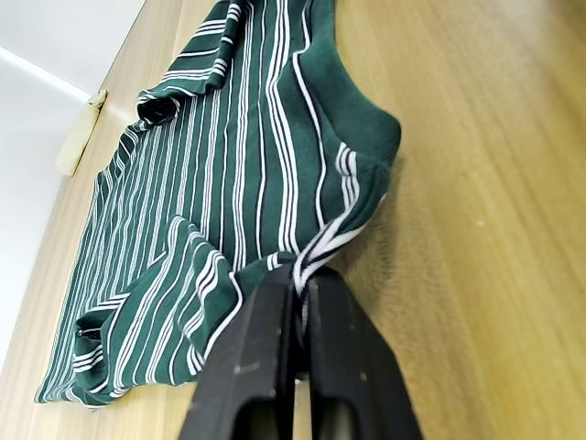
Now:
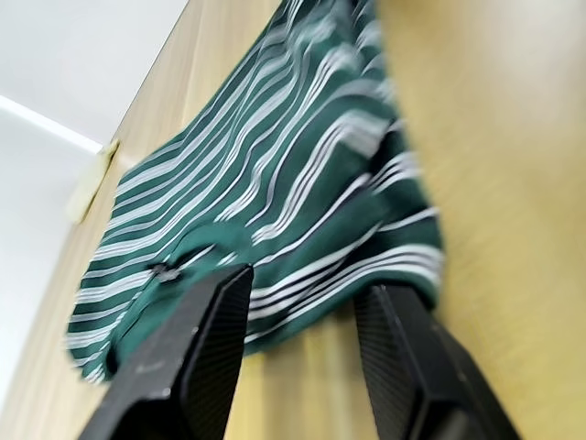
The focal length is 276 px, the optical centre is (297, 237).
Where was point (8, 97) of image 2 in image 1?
out of view
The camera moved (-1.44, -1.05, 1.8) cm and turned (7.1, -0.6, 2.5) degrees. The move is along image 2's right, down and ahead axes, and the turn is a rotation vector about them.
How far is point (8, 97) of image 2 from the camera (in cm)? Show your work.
Same point in image 1: out of view, so can't triangulate
Depth by eye ≈ 76.7 cm
